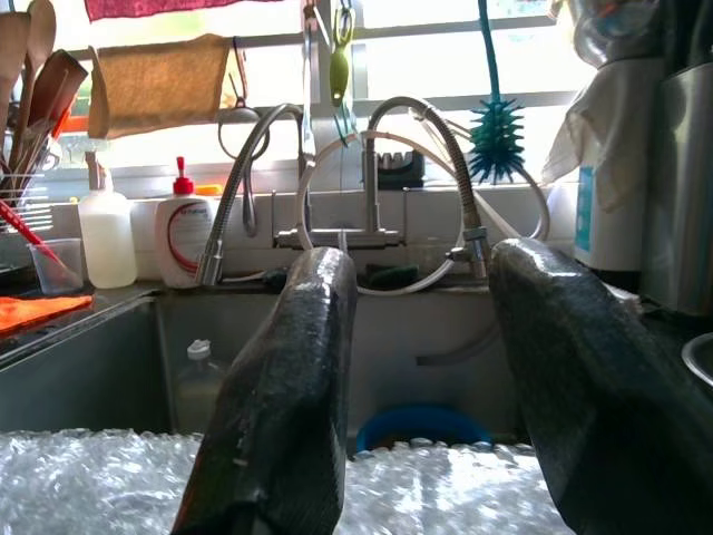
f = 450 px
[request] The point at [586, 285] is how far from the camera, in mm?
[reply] It's 70 millimeters away.
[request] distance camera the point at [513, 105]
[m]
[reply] Maybe 0.667 meters.
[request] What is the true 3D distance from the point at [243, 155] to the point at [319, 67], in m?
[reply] I get 0.226 meters.
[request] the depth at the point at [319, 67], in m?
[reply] Close to 0.639 meters.
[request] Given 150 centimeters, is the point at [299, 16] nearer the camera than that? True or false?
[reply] true
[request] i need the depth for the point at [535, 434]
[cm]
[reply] That's 7.8 centimeters.
